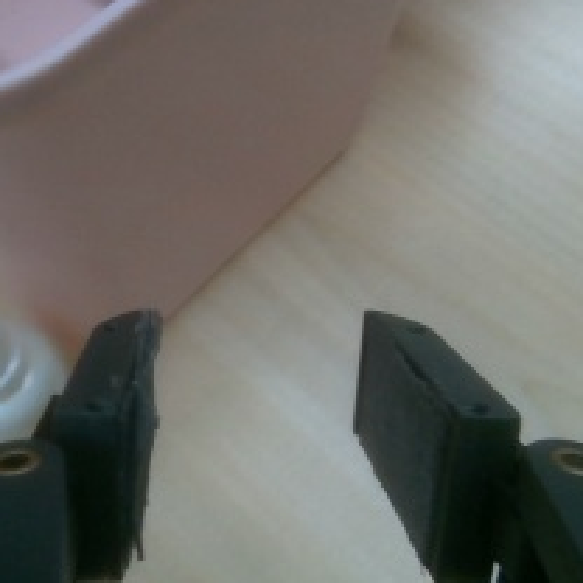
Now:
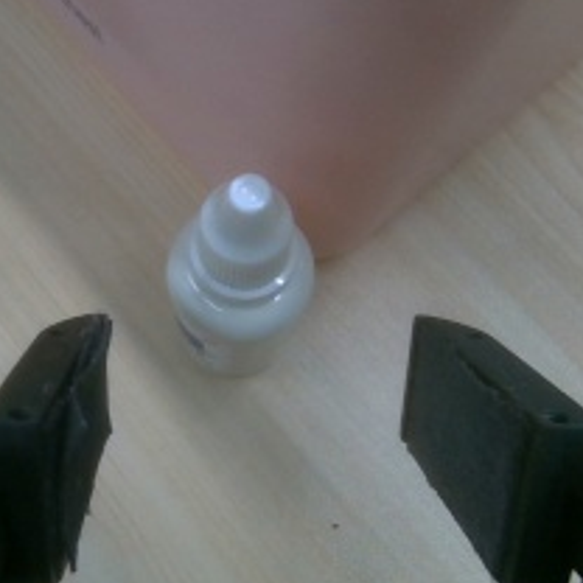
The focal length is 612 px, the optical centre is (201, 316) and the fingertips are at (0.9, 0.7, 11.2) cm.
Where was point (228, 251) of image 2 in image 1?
out of view
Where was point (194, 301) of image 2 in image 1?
out of view
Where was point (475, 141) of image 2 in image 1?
[237, 244]
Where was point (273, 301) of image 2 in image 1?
[15, 395]
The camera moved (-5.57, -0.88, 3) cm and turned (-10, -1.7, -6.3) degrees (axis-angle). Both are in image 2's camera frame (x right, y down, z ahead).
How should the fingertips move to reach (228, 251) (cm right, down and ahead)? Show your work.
Same point in image 1: out of view, so can't triangulate
Estimated depth ≈ 9.9 cm
Right of the camera = (x - centre x) * depth / focal length = (228 - 201) * 9.9 / 612 = 0.4 cm
Down from the camera = (y - centre y) * depth / focal length = (251 - 316) * 9.9 / 612 = -1.1 cm
Offset = (right, down, depth) - fingertips = (0.4, -1.1, 9.9) - (0.9, 0.7, 11.2) = (-0.5, -1.8, -1.3) cm
Is that point where the fingertips would close? no
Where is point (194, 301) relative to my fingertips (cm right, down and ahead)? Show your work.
Same point in image 1: out of view, so can't triangulate
Estimated depth ≈ 11.8 cm
Right of the camera = (x - centre x) * depth / focal length = (194 - 201) * 11.8 / 612 = -0.1 cm
Down from the camera = (y - centre y) * depth / focal length = (301 - 316) * 11.8 / 612 = -0.3 cm
Offset = (right, down, depth) - fingertips = (-0.1, -0.3, 11.8) - (0.9, 0.7, 11.2) = (-1.0, -1.0, 0.6) cm
Is that point where the fingertips would close? maybe
